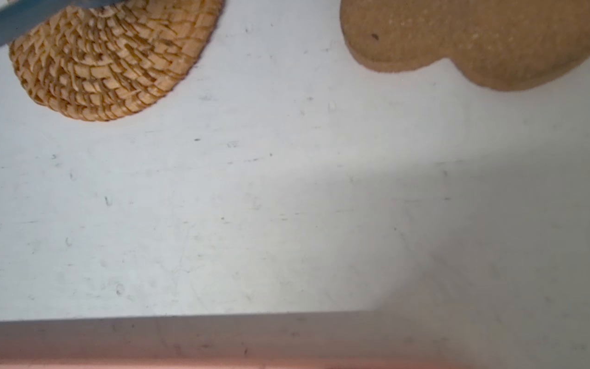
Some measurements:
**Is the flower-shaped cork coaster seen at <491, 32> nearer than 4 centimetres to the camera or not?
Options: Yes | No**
No

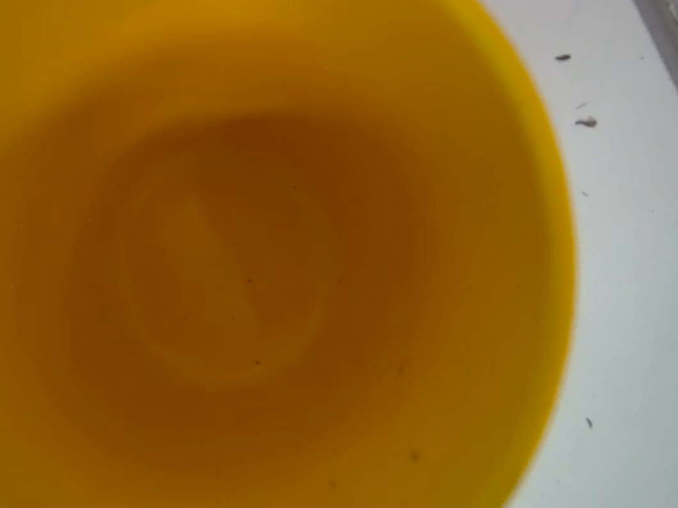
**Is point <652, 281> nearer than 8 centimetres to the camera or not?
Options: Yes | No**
No

